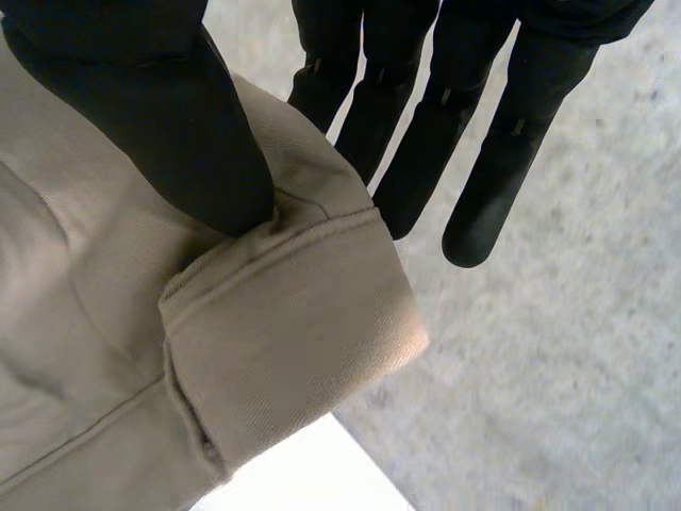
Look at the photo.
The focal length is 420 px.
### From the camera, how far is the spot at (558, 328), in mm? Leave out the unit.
507

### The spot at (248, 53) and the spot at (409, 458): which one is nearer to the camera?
spot at (409, 458)

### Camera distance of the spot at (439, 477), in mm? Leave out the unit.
558

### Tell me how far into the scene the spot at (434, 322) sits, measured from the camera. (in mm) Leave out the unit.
561

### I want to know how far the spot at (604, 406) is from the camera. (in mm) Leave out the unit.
486

